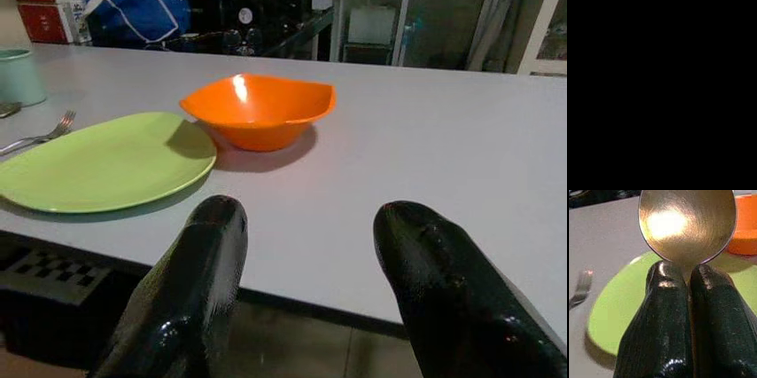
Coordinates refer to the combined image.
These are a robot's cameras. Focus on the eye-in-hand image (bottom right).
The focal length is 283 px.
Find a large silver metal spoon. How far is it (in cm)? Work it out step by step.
Position in the image: (686, 202)
Endpoints: (641, 190), (736, 217)
Size in pixels = sqrt((736 - 641)^2 + (217 - 190)^2) = 99 px
Actual size ≈ 4.3 cm
Distance = focal length * actual size / size in pixels = 283 * 4.3 / 99 = 12.3 cm
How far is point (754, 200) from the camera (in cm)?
50.5
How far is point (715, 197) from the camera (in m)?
0.12
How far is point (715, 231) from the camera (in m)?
0.12
